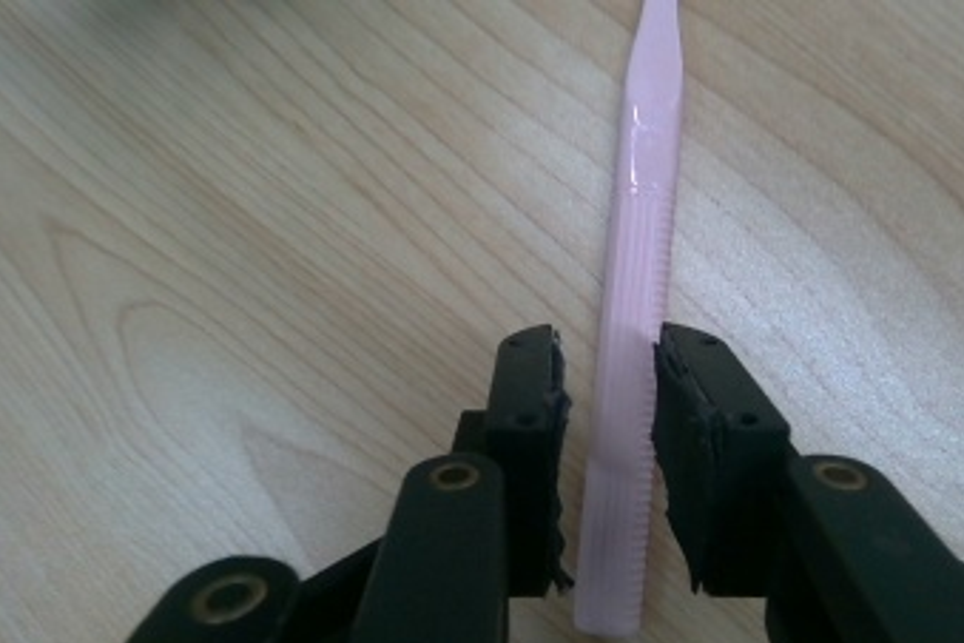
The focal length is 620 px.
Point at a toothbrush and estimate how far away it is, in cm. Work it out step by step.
Location: (641, 214)
Endpoints: (600, 315), (665, 321)
Apparent size = sqrt((665 - 600)^2 + (321 - 315)^2) = 65 px
Physical size ≈ 1.3 cm
Depth = focal length * physical size / apparent size = 620 * 1.3 / 65 = 12.4 cm
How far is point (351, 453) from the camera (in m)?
0.132
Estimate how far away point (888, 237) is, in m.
0.123
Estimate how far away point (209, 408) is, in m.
0.137
